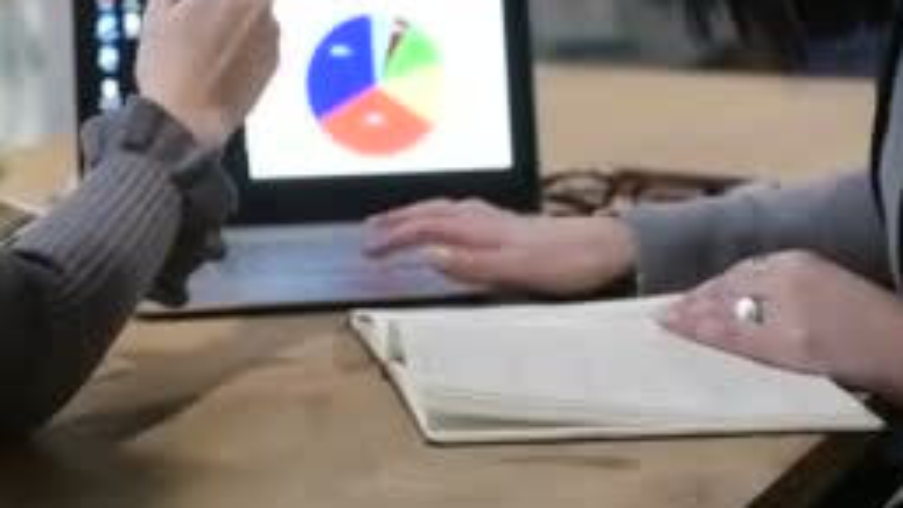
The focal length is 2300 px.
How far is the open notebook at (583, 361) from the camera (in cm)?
128.3
